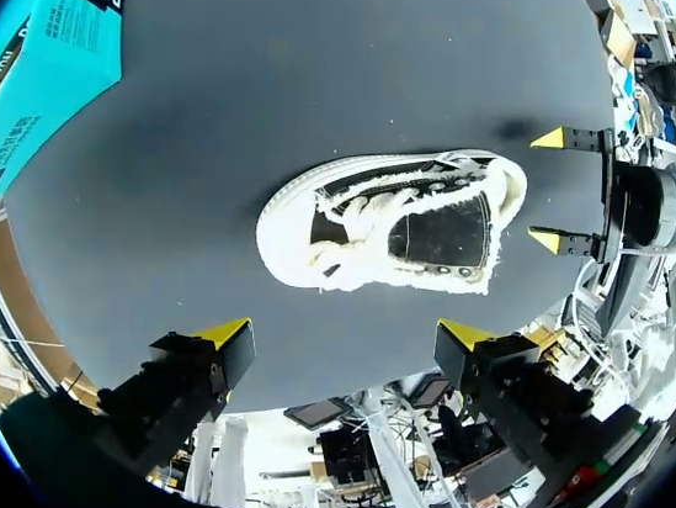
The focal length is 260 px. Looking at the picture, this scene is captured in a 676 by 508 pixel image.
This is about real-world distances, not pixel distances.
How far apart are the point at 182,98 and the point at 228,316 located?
229 mm

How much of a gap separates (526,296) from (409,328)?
225 millimetres

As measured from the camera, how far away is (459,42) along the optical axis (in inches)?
7.14

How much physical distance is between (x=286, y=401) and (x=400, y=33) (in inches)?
19.06

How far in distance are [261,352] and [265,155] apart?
0.742 feet

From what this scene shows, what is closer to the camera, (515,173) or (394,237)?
(394,237)

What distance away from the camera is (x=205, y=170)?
8.02 inches

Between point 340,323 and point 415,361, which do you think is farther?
point 415,361

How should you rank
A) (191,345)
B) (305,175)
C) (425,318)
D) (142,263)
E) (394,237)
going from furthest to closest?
1. (425,318)
2. (142,263)
3. (305,175)
4. (394,237)
5. (191,345)

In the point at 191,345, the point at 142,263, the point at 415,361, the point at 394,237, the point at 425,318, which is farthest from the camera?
the point at 415,361

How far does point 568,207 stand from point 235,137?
1.563 feet

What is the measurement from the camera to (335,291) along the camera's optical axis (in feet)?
0.905

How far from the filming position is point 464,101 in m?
0.211

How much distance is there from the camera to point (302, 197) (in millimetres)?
188

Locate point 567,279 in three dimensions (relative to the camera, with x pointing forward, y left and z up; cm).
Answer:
(36.8, -45.4, -6.4)

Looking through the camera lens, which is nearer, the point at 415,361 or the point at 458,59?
the point at 458,59

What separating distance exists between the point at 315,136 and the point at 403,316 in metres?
0.227

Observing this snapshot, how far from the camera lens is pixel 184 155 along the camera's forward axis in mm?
194

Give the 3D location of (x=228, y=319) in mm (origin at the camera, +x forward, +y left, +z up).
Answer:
(271, 124, -76)

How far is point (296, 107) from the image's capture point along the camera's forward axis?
195mm

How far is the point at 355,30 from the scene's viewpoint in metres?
0.170

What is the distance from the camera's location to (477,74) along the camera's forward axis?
0.199 m

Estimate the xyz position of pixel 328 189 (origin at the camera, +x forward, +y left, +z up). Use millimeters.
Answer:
(187, 7, 47)
